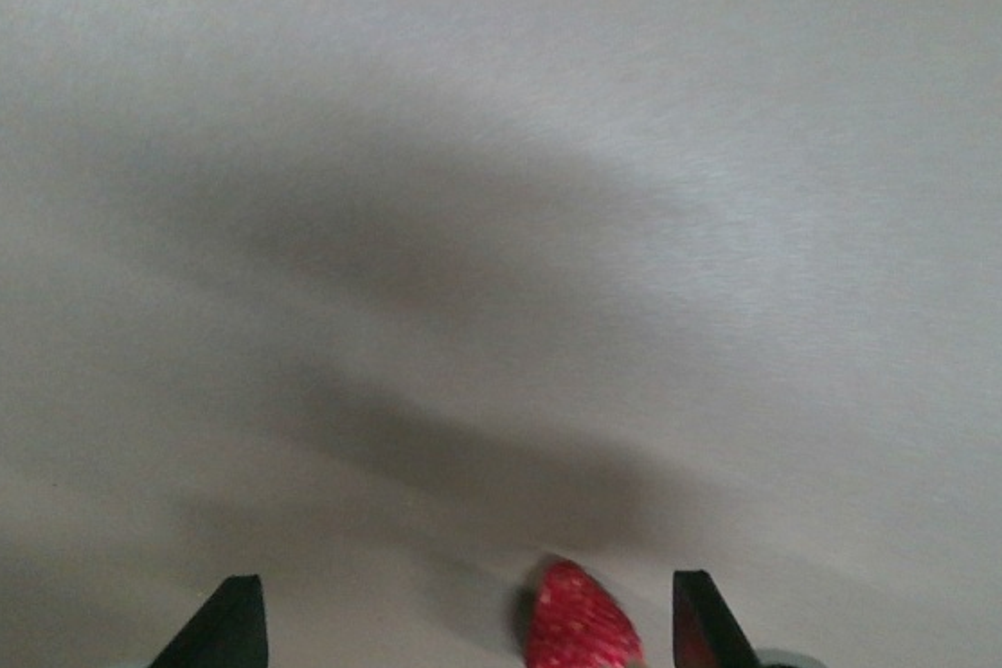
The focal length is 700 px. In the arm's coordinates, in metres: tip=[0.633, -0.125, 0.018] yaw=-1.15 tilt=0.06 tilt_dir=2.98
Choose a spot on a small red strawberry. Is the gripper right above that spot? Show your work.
Small red strawberry: at (587, 667)
Where the gripper would land: (479, 553)
Offset right in the picture ≈ 0.027 m
Offset up in the picture ≈ -0.018 m
Picture right, in the arm's axes = (cos(yaw), sin(yaw)) = (cos(-1.15), sin(-1.15)) = (0.408, -0.913)
Picture up, in the arm's axes = (-sin(yaw), cos(yaw)) = (0.913, 0.408)
Move = offset right · picture right + offset up · picture up = 0.027 · (0.408, -0.913) + (-0.018) · (0.913, 0.408) = (-0.005, -0.032) m
Target = tip + move = (0.633, -0.125) + (-0.005, -0.032) = (0.628, -0.157) m
Length of the move = √((-0.005)² + (-0.032)²) = 0.032 m
Lined up (within 0.02 m)? 0.032 ≥ 0.02, so no
